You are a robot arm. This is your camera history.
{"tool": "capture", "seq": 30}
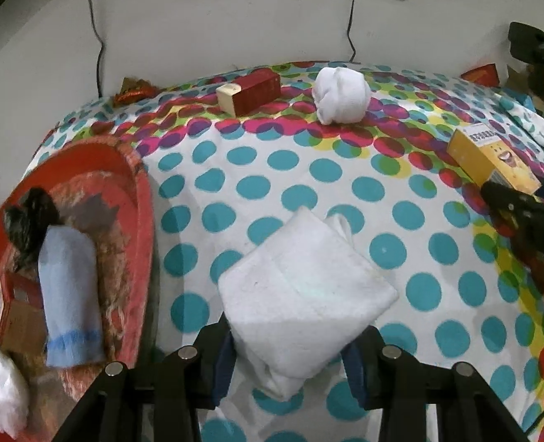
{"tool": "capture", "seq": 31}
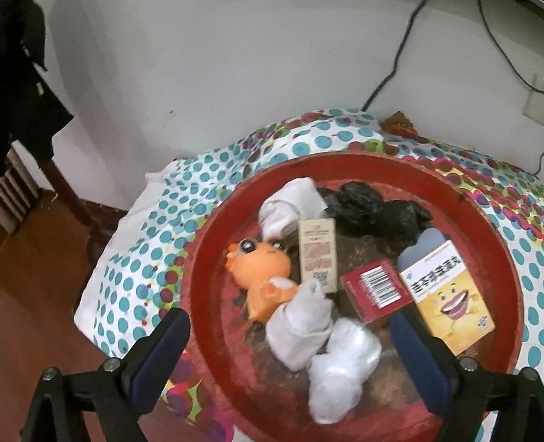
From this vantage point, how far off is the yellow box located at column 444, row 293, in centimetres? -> about 15.8 cm
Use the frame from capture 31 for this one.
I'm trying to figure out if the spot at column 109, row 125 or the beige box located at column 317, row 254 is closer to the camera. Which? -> the beige box located at column 317, row 254
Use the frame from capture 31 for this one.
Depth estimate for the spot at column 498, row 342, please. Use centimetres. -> about 14.9 cm
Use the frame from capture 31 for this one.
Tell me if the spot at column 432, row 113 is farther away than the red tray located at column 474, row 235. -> yes
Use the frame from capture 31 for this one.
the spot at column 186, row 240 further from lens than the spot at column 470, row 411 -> yes
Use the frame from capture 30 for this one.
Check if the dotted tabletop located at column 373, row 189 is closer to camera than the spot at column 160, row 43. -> yes
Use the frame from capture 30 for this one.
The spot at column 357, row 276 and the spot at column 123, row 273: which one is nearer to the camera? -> the spot at column 357, row 276
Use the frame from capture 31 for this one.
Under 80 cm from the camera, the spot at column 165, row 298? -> yes
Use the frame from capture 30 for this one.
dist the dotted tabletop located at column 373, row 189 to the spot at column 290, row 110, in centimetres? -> about 12.3 cm
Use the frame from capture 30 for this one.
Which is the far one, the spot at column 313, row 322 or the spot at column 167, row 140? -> the spot at column 167, row 140
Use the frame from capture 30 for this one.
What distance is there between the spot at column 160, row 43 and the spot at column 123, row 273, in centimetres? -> about 31.1 cm
